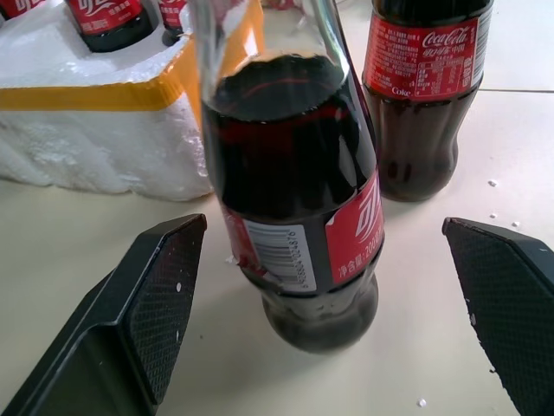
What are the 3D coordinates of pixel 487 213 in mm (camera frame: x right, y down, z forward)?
(124, 4, 197)

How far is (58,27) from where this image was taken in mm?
251

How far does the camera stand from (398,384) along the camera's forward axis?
0.151 meters

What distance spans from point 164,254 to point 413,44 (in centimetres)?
13.3

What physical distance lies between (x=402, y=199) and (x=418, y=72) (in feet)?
0.276

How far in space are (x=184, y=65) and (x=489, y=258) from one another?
0.159m

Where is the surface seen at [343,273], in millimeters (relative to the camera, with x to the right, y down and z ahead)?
(22, 21, 107)

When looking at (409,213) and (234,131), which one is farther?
(409,213)

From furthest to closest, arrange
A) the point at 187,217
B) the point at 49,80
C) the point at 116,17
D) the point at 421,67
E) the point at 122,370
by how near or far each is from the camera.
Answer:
the point at 116,17 > the point at 49,80 > the point at 421,67 > the point at 187,217 > the point at 122,370

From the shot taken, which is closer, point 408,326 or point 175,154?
point 408,326

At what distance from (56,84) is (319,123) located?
163 mm

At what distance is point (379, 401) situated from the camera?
0.148 metres

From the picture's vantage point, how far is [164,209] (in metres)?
0.238

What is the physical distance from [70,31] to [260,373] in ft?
0.902

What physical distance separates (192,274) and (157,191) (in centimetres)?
16.3

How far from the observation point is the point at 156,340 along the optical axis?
0.217 feet

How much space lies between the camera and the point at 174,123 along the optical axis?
180 mm

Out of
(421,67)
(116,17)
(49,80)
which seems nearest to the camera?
(421,67)

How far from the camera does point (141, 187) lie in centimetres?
24.0

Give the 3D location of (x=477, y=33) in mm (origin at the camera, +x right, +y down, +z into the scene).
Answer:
(84, -71, 140)

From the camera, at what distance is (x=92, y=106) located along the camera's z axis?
17.7 centimetres

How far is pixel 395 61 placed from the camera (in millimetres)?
151

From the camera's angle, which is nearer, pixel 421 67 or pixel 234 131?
pixel 234 131
